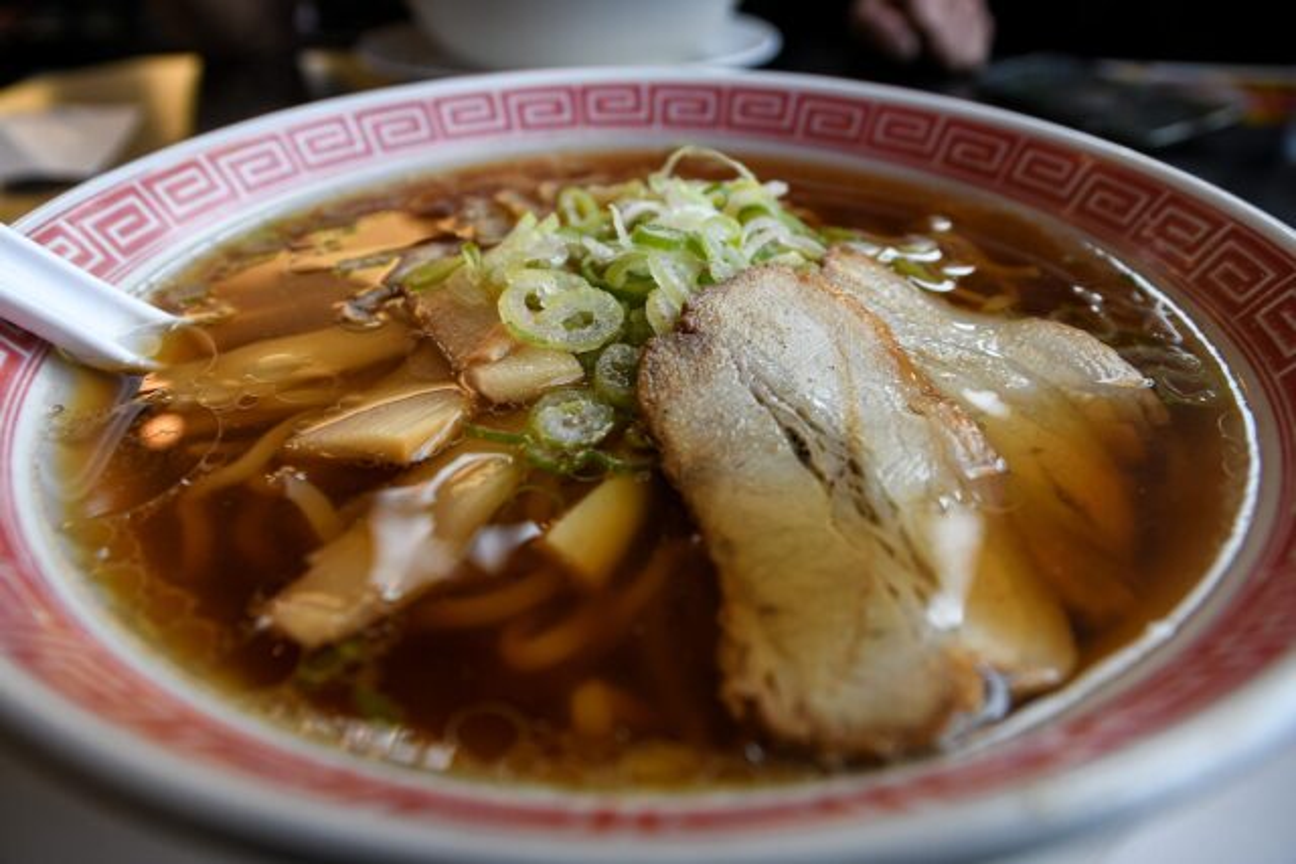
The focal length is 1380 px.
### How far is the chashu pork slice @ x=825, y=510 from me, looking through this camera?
Approximately 196 mm

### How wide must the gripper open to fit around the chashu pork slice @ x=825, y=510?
Approximately 43 mm

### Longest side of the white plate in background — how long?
Approximately 126 mm

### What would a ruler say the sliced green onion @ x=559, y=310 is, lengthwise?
Approximately 21 mm

